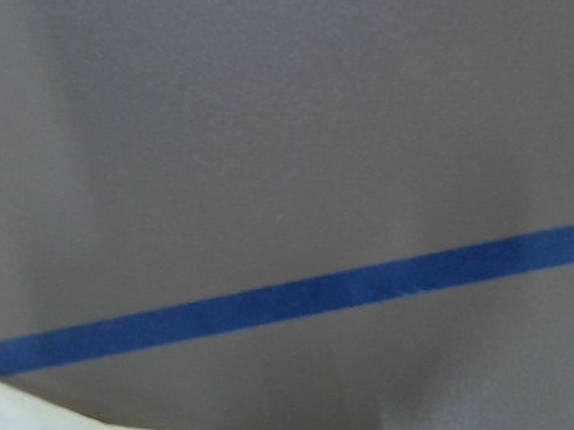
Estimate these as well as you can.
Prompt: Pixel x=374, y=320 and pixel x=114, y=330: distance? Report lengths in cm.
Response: 7.0cm

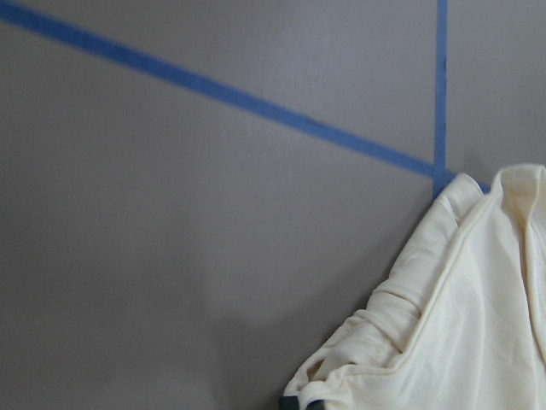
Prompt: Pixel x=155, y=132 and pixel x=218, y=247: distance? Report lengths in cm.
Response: 6.5cm

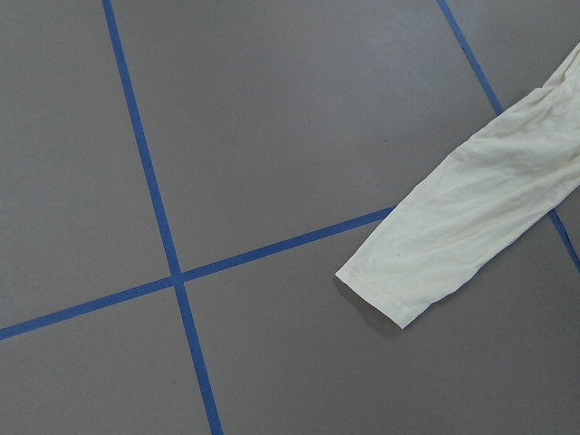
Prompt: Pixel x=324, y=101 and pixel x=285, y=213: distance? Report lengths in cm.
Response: 14.4cm

